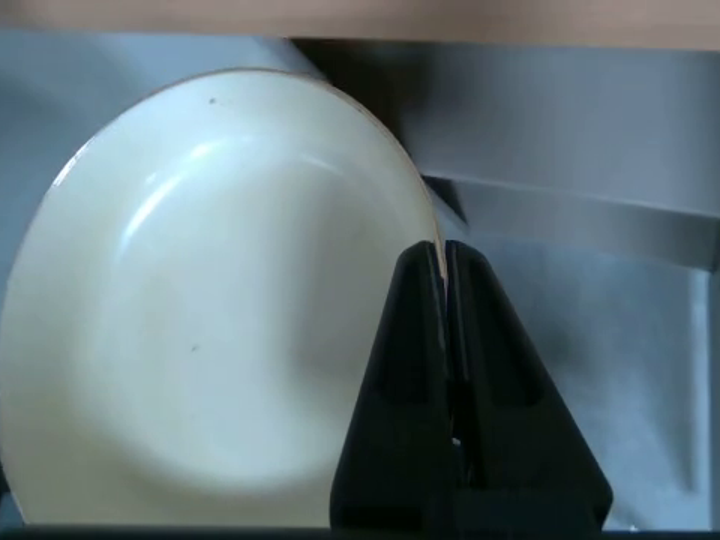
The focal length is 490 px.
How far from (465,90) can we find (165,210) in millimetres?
471

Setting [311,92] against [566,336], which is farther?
[566,336]

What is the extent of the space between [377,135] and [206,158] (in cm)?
6.7

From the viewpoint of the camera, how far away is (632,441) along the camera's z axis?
779 millimetres

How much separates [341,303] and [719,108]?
486 mm

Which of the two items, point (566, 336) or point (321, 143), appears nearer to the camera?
point (321, 143)

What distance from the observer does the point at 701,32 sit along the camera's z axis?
0.145 metres

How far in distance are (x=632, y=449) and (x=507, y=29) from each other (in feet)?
2.707

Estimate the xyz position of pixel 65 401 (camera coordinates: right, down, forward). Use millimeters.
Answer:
(-93, 42, 164)

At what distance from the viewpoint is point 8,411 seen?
15.4 cm

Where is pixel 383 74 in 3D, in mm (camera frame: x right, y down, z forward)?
(30, -244, 608)

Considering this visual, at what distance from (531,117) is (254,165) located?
442 millimetres

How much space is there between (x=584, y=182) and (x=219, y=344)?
445 mm

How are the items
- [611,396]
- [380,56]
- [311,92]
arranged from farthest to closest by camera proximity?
[611,396], [380,56], [311,92]

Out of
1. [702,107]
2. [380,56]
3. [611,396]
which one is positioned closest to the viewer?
[702,107]

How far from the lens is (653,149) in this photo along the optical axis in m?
0.467

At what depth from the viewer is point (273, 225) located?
0.170m

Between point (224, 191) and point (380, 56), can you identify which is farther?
point (380, 56)

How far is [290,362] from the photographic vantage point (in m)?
0.163

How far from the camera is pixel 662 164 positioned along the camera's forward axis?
461mm

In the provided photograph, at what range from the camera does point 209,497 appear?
155 mm

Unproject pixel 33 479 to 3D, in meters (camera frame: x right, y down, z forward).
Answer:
(-0.094, 0.061, 0.150)

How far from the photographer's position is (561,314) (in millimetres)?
846
